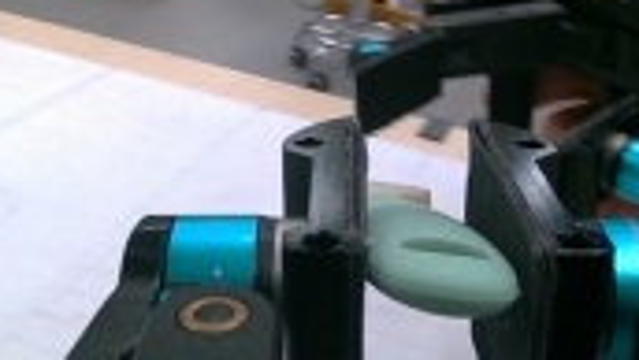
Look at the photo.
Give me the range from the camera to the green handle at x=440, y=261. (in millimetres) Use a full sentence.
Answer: From the lens, the green handle at x=440, y=261 is about 90 mm away.
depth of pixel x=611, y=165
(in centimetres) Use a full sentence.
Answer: The distance from the camera to pixel x=611, y=165 is 20.1 cm.
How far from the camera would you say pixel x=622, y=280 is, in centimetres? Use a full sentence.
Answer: From the viewpoint of this photo, pixel x=622, y=280 is 8.0 cm away.
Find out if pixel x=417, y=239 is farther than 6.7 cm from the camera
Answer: Yes
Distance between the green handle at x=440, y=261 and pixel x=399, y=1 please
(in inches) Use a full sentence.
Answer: The 3D distance between the green handle at x=440, y=261 and pixel x=399, y=1 comes to 116.8 in.
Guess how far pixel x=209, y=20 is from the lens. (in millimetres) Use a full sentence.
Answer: From the viewpoint of this photo, pixel x=209, y=20 is 2816 mm away.
